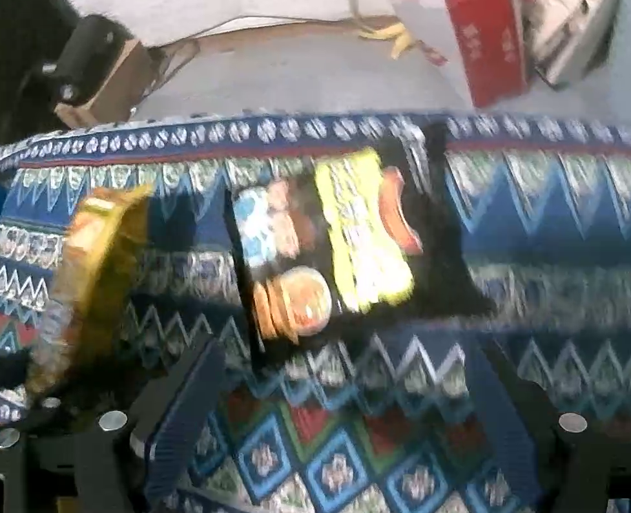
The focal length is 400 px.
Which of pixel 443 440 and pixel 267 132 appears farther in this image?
pixel 267 132

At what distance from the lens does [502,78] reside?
53.0 centimetres

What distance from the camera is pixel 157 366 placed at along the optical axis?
0.667 feet

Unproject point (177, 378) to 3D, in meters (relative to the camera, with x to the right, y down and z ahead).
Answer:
(-0.035, 0.031, 0.092)

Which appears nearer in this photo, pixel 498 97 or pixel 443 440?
pixel 443 440

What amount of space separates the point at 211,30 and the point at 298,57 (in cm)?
24.8

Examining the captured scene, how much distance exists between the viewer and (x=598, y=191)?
14.4 cm

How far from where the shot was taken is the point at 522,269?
0.516 feet

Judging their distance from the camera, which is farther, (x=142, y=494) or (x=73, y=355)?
(x=73, y=355)

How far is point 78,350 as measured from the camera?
0.545 ft

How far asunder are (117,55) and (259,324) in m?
0.944

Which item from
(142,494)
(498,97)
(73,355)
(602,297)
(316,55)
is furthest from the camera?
(316,55)

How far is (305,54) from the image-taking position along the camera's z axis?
2.463ft

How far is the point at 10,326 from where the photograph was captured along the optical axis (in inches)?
9.13

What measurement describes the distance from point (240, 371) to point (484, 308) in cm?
12.0

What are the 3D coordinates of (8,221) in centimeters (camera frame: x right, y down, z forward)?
(-25.7, -2.5, 25.8)

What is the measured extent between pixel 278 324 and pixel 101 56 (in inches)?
36.42

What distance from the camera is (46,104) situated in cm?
77.5

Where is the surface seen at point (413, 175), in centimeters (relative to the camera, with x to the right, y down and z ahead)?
(3.8, -3.2, 15.3)

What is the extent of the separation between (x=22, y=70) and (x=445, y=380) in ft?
3.420

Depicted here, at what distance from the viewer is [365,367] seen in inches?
6.86

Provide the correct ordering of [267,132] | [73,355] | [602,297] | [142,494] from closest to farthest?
[142,494]
[602,297]
[73,355]
[267,132]

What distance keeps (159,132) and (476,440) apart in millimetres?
242
